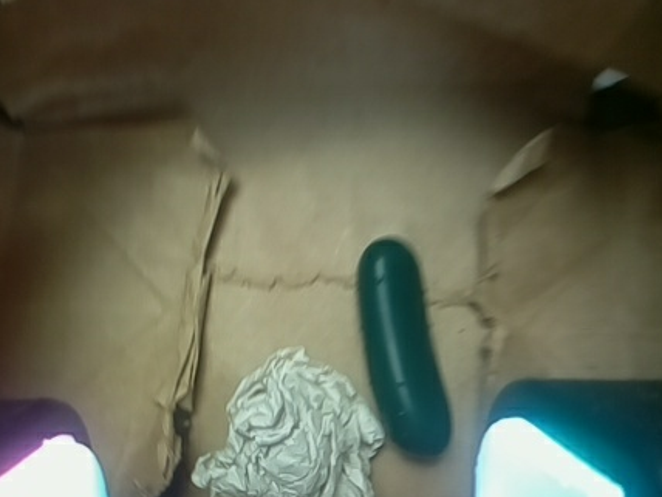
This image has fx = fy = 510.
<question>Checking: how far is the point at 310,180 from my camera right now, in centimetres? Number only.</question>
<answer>20.1</answer>
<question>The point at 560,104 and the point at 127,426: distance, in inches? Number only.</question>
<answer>7.8</answer>
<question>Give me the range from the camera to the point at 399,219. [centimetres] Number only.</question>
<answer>19.8</answer>
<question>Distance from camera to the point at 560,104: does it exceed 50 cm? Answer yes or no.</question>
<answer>no</answer>
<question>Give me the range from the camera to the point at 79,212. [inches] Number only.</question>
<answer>7.6</answer>
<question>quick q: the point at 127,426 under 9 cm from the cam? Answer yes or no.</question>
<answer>no</answer>
